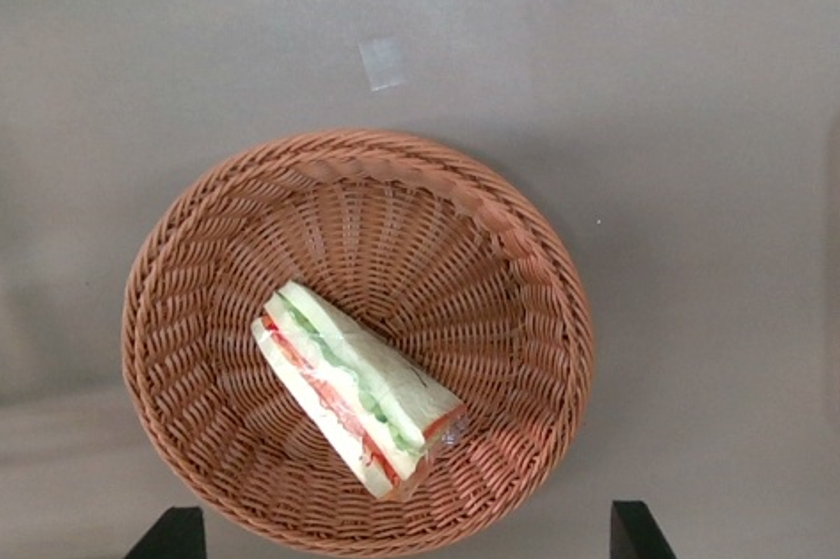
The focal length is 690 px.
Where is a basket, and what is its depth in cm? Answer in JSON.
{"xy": [396, 226], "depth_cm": 45.8}
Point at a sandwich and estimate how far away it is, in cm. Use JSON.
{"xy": [384, 412], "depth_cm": 39.3}
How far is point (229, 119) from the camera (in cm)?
44.8
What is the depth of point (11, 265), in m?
0.47
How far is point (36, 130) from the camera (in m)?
0.45
